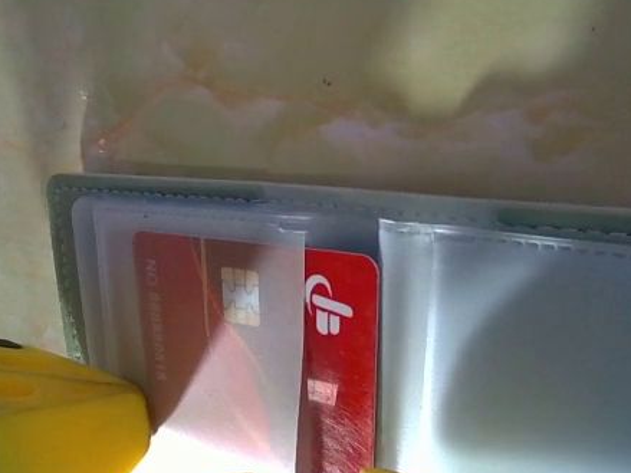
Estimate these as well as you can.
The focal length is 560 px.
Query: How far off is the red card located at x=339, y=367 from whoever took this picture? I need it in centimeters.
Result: Maybe 9.6 centimeters.
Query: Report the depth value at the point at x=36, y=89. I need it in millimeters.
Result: I'd say 135 millimeters.
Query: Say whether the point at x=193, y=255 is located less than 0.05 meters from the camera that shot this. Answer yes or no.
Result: no
